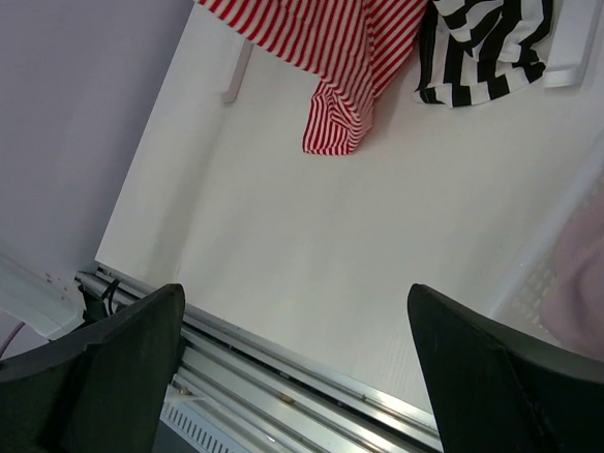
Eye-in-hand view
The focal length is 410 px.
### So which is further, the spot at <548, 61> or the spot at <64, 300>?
the spot at <64, 300>

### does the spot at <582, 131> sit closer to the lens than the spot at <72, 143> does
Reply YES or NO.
YES

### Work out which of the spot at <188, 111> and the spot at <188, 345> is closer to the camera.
the spot at <188, 345>

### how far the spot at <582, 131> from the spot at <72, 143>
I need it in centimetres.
84.3 cm

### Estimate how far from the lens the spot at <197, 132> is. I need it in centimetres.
75.0 cm

